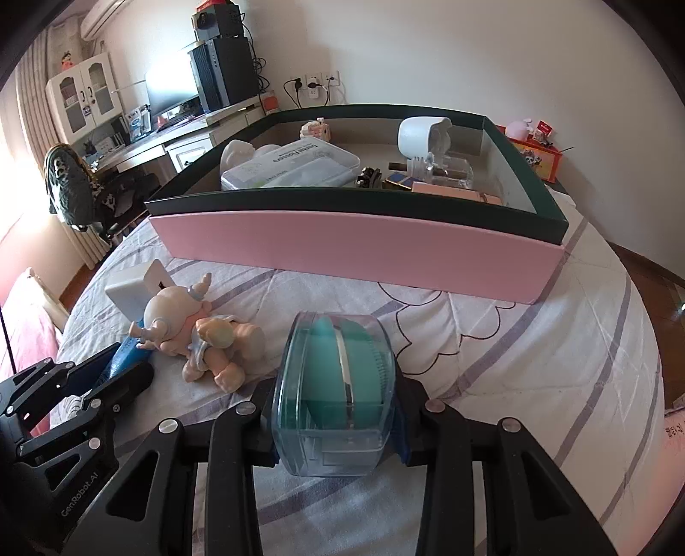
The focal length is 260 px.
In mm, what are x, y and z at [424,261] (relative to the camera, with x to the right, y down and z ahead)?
(46, -17, 133)

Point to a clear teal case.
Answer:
(336, 394)

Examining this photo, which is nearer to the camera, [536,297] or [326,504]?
[326,504]

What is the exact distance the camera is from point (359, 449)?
74 mm

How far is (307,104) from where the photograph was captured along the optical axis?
3.639ft

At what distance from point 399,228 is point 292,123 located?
28.2 centimetres

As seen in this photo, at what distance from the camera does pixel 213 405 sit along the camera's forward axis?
11.4 cm

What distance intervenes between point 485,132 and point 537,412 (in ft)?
0.948

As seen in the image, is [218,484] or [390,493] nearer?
[218,484]

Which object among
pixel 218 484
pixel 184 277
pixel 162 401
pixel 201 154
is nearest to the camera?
pixel 218 484

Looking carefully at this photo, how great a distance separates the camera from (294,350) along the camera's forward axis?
9.0 centimetres

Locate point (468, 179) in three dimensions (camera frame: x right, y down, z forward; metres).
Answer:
(0.112, -0.098, 0.192)

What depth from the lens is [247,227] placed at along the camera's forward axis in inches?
5.88

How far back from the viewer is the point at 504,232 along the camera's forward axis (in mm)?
104

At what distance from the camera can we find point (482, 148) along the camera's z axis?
0.246 m

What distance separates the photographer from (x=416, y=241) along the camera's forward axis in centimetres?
12.5

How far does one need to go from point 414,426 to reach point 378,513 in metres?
0.047

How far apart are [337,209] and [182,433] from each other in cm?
11.5
